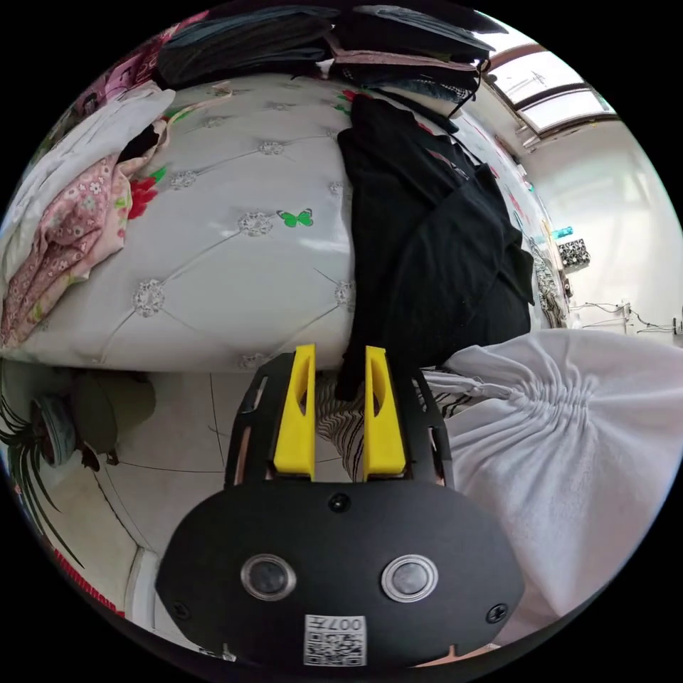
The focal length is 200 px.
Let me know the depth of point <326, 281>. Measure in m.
0.19 m
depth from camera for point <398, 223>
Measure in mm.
220 mm
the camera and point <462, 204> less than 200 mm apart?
no
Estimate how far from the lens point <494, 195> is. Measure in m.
0.35 m
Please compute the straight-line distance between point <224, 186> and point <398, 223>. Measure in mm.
210 mm
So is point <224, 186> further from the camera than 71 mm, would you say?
yes
